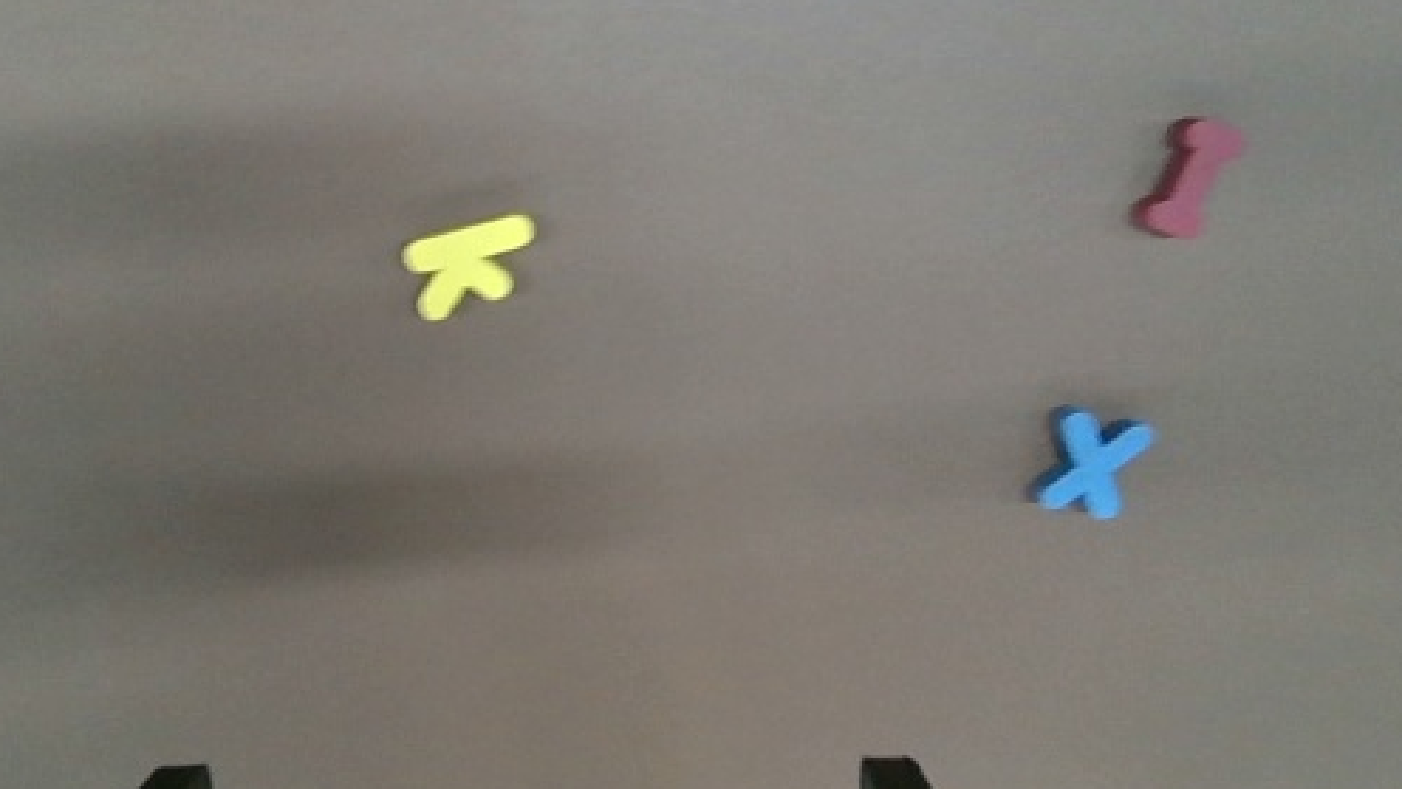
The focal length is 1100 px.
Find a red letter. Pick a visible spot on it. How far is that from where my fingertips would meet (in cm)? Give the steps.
Where the fingertips would meet: at (541, 776), depth ≈ 16.4 cm
Red letter: at (1185, 173), depth ≈ 29.9 cm
Ahead = object depth - fingertip depth = 29.9 - 16.4 = 13.5 cm
Right of the fingertips ≈ 16.8 cm
Down from the fingertips ≈ -11.6 cm
Total distance = √(ahead² + right² + down²) = √(13.5² + 16.8² + (-11.6)²) = 24.5 cm
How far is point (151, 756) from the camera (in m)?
0.334
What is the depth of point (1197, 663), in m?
0.359
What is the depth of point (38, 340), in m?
0.291
